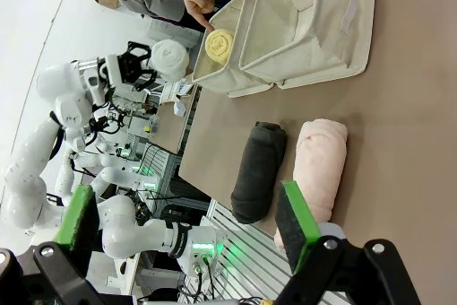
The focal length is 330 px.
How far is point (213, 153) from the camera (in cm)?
101.6
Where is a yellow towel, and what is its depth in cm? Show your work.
Pixel: (219, 45)
Edge pixels: (213, 60), (223, 30)
Apparent size = √((223 − 213)² + (60 − 30)²) = 32 px
Physical size ≈ 7.8 cm
Depth = focal length × physical size ÷ apparent size = 330 × 7.8 ÷ 32 = 80.4 cm
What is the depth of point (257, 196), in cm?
61.8
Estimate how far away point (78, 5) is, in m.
4.417
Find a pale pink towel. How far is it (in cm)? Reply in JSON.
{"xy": [320, 157], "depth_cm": 45.9}
